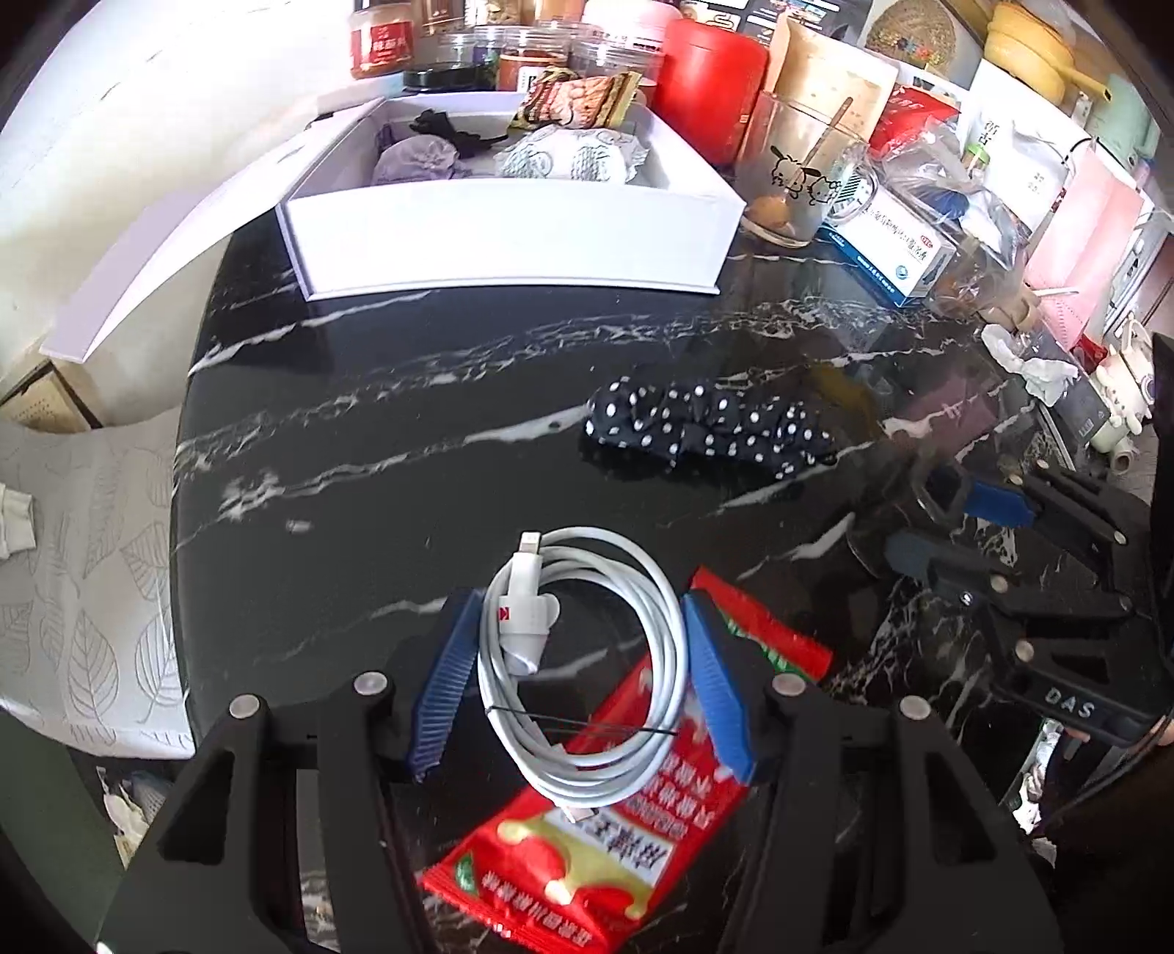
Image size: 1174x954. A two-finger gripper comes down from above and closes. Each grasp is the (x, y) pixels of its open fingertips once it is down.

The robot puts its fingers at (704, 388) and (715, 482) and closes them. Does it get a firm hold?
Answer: Yes

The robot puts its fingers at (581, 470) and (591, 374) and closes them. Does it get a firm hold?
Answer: No

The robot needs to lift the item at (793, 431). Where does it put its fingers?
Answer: [[680, 367], [686, 514]]

